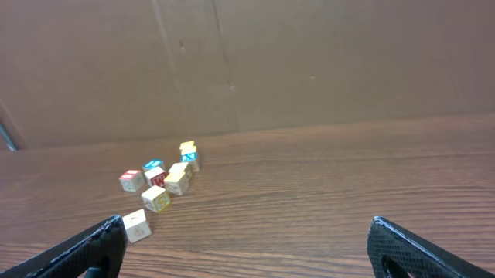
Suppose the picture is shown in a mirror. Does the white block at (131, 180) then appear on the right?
Yes.

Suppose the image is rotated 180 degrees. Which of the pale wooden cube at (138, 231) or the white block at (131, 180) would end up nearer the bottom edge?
The white block.

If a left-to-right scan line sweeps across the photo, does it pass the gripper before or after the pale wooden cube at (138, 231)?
After.

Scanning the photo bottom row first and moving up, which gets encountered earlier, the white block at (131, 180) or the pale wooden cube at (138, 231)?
The pale wooden cube.

